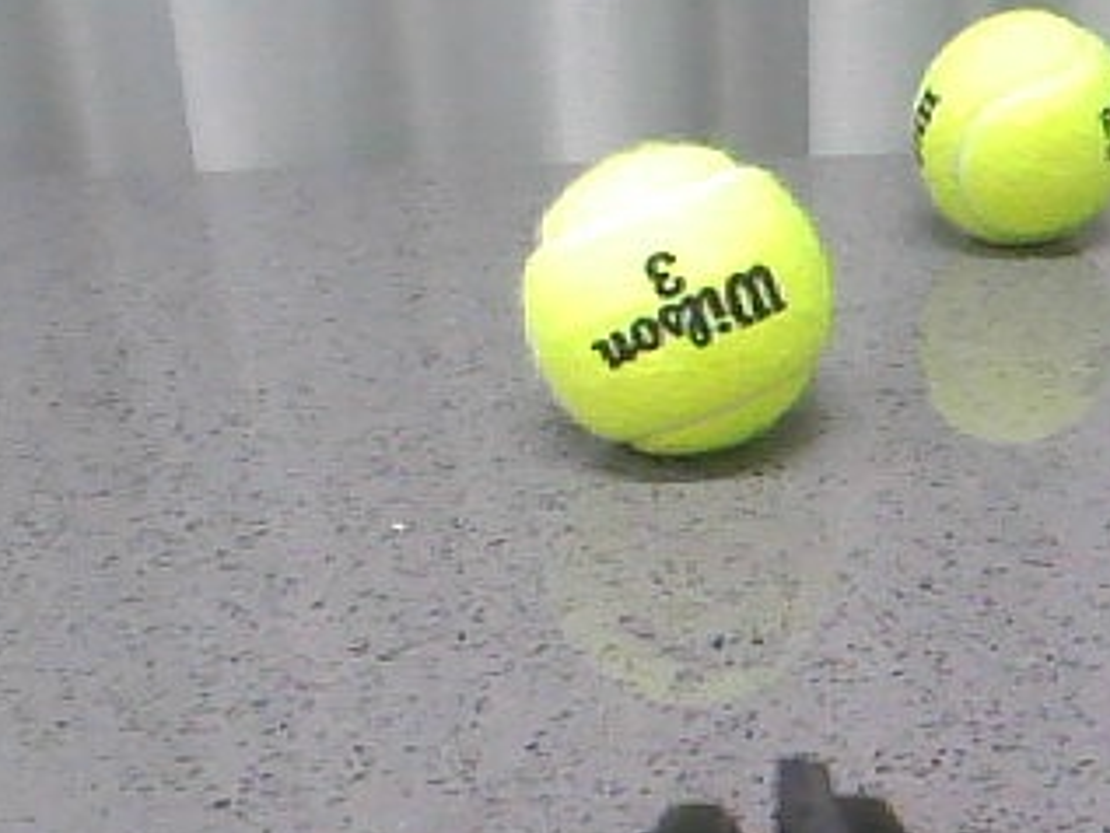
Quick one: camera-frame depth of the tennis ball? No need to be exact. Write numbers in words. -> Thirty-five centimetres
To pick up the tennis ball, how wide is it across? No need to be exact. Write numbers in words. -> Seven centimetres
